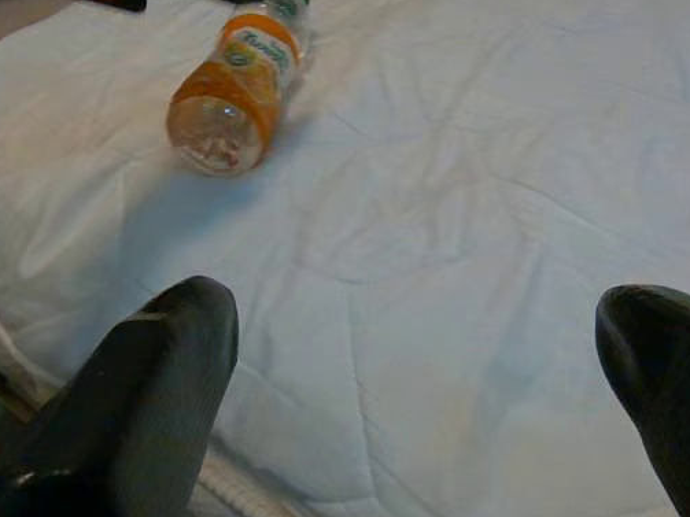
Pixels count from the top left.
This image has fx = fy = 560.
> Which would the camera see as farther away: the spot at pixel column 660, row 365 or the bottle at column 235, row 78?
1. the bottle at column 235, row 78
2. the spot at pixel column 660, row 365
1. the bottle at column 235, row 78
